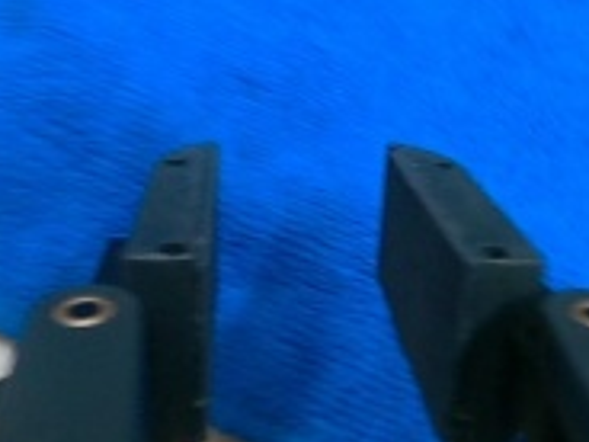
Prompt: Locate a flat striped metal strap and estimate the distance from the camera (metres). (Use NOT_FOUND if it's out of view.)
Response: NOT_FOUND

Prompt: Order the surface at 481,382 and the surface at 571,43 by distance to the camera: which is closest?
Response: The surface at 481,382

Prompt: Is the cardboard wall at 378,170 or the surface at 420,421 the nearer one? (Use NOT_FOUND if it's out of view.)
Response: NOT_FOUND

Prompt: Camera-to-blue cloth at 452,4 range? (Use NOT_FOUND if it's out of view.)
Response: 0.191 m

